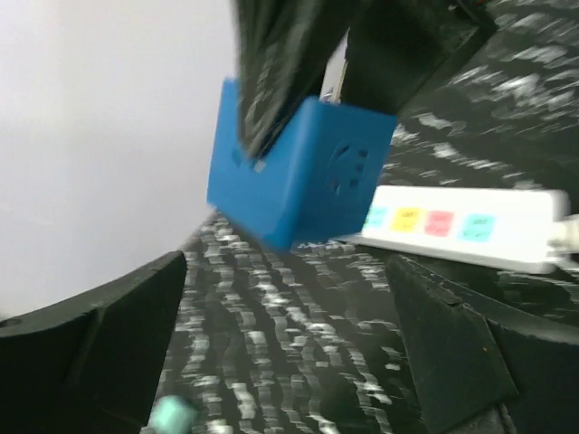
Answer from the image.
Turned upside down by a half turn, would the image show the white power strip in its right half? No.
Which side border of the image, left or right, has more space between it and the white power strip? Left.
